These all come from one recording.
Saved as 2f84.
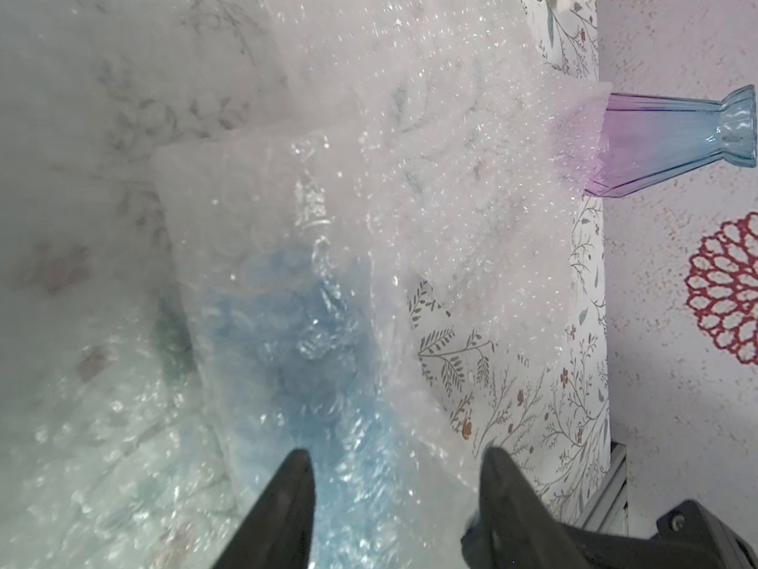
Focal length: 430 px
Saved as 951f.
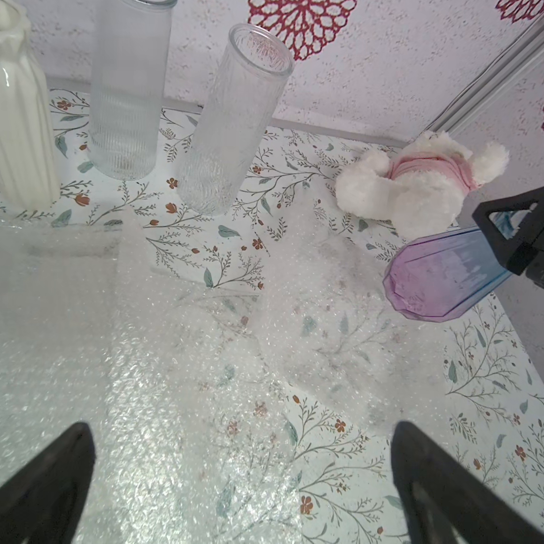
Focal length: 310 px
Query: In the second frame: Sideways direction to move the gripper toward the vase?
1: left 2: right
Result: 1
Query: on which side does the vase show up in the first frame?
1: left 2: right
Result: 2
